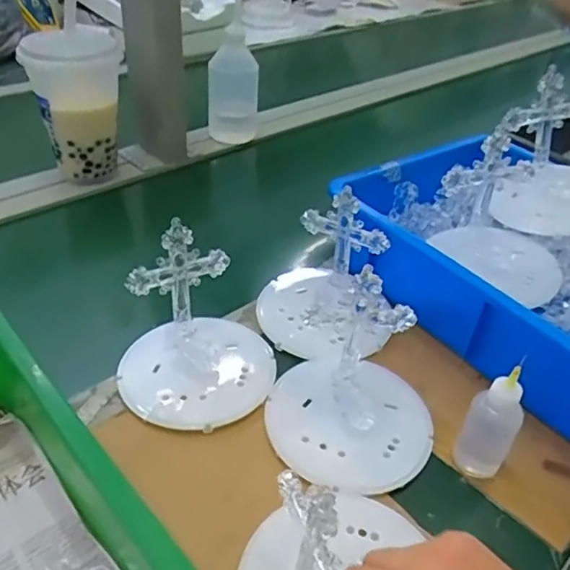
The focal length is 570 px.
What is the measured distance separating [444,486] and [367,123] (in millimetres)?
848

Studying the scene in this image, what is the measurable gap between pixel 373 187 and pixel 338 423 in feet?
0.929

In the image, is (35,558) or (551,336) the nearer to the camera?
(35,558)

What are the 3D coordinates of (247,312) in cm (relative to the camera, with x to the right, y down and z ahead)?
(-3.7, 2.7, 55.9)

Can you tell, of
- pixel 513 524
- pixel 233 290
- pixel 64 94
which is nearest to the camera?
pixel 513 524

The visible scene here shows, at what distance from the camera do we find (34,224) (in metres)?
0.737

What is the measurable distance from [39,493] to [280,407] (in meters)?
0.182

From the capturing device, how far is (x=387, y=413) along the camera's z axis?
1.489 ft

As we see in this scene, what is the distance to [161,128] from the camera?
30.55 inches

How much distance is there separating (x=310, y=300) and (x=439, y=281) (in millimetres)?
127

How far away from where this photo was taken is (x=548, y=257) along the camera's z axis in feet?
1.803

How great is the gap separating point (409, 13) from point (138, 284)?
1807mm

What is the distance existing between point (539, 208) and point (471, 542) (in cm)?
39.6

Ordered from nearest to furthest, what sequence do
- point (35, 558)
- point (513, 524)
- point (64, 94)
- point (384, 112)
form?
point (35, 558), point (513, 524), point (64, 94), point (384, 112)

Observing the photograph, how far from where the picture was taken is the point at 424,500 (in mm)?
406

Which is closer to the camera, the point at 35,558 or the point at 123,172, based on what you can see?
the point at 35,558

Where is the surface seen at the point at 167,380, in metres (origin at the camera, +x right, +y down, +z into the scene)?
(-0.095, 0.078, 0.463)

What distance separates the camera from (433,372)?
518 millimetres

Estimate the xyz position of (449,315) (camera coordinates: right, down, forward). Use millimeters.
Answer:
(145, 27, 500)

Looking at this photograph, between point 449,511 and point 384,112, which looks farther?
point 384,112

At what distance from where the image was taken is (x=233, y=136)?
897mm

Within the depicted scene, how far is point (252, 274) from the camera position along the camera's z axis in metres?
1.009

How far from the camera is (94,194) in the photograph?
0.765 metres
